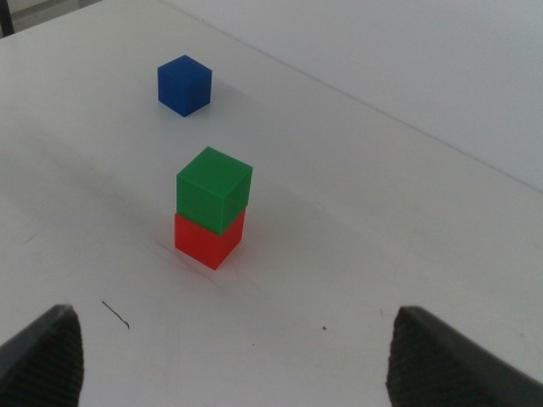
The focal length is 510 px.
Operator: What side-to-side motion aligns the claw with the green cube at 215,179?
Robot: left 0.5 centimetres
Operator: Question for the scene: gripper goes 20 centimetres ahead in its facing direction — is the green cube at 215,179 still beyond it? True or false?
Robot: true
